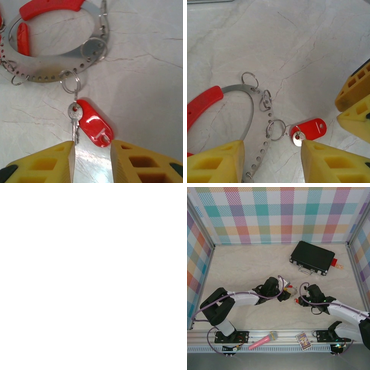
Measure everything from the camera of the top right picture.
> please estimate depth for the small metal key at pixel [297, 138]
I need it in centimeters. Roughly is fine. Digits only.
17
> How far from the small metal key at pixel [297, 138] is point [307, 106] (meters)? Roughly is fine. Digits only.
0.04
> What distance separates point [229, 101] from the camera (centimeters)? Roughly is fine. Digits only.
17
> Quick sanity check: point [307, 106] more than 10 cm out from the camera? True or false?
true
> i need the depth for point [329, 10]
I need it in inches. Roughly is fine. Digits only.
12
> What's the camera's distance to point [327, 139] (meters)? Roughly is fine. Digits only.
0.18
